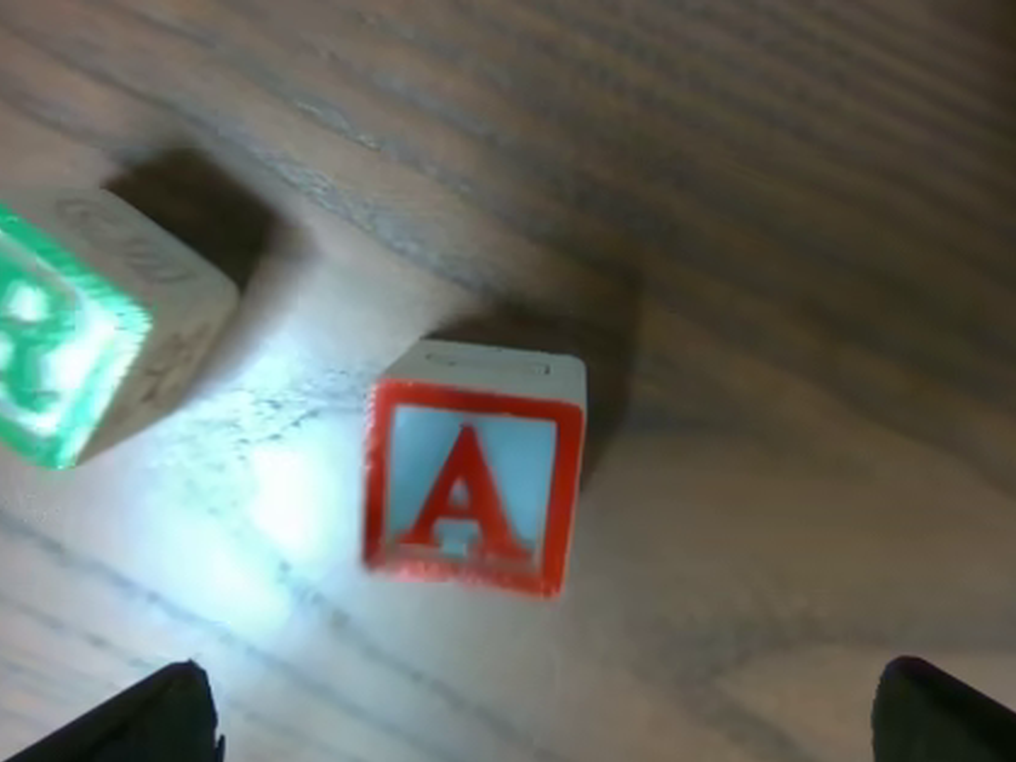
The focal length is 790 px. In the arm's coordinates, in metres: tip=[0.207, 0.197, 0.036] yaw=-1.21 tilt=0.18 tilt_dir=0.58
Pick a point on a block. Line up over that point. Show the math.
Block: pixel (469, 488)
Spot straight below the gripper: (544, 556)
Offset right in the picture ≈ -0.009 m
Offset up in the picture ≈ 0.025 m
Picture right, in the arm's axes = (cos(yaw), sin(yaw)) = (cos(-1.21), sin(-1.21)) = (0.353, -0.936)
Picture up, in the arm's axes = (-sin(yaw), cos(yaw)) = (0.936, 0.353)
Move = offset right × picture right + offset up × picture up = -0.009 × (0.353, -0.936) + 0.025 × (0.936, 0.353) = (0.020, 0.017) m
Target = tip + move = (0.207, 0.197) + (0.020, 0.017) = (0.227, 0.214) m
Length of the move = √(0.020² + 0.017²) = 0.026 m
Lined up to begin with (within 0.02 m)? 0.026 ≥ 0.02, so no
